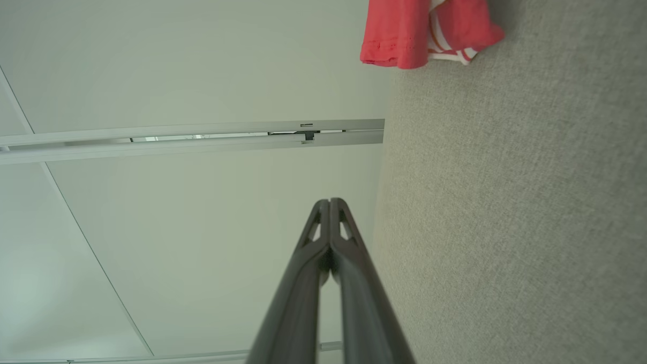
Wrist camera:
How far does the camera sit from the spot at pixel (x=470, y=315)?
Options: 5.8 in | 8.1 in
8.1 in
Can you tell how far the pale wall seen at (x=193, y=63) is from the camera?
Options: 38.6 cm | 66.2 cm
66.2 cm
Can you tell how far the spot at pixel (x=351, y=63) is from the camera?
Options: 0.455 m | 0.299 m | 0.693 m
0.693 m
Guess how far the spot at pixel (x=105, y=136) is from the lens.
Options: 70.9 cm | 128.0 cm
70.9 cm
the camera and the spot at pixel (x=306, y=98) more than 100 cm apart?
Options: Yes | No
No
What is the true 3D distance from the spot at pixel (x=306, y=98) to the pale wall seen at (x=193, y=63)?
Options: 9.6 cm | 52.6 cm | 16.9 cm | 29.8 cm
29.8 cm
